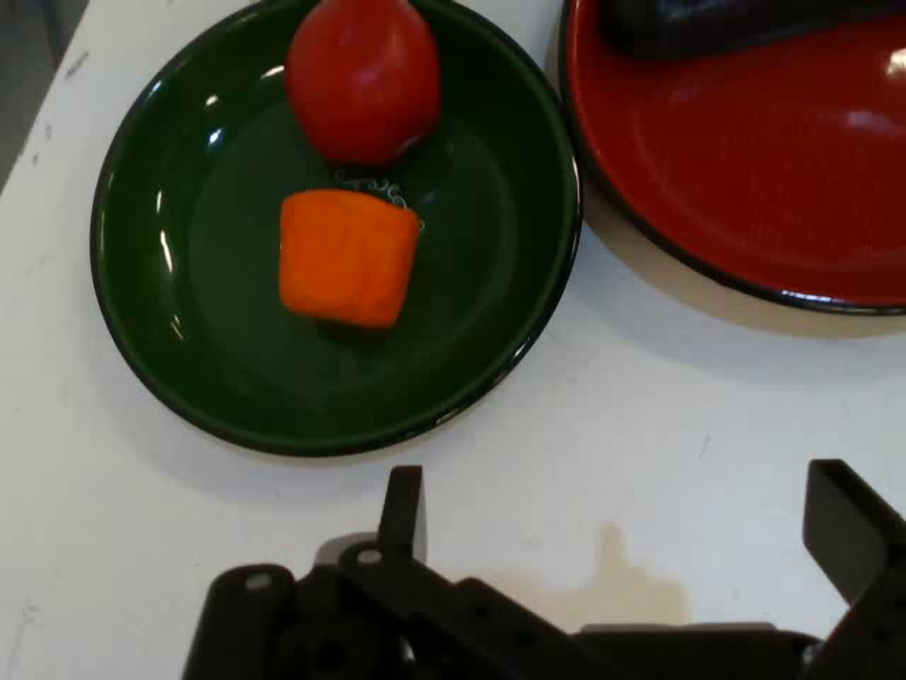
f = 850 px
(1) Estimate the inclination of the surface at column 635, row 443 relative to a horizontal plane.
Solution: ~0°
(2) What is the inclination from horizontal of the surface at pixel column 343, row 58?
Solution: ~12°
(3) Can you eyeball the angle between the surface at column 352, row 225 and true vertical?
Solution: ~71°
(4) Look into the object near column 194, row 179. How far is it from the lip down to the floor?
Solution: ~3.1cm
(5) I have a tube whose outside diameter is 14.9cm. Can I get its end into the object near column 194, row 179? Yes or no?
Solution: yes
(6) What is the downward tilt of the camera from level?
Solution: ~73°
